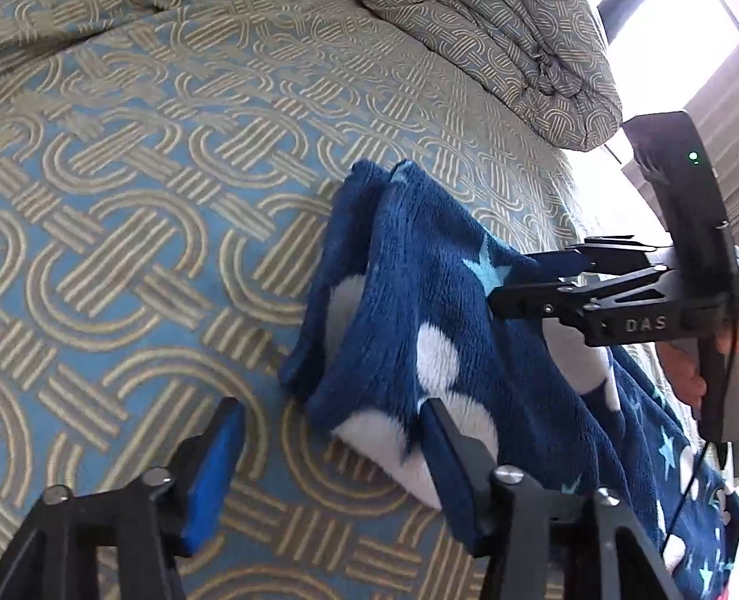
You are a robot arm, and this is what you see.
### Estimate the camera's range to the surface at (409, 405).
11.2cm

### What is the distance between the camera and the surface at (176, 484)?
6.3cm

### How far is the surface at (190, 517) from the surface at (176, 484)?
0.9cm

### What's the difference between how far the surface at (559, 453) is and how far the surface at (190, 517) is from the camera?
8.0cm

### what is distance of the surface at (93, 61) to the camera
13.6cm

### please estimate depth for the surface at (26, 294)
8.0cm

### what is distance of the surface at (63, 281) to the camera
9.0cm

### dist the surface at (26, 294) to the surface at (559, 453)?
22.0cm

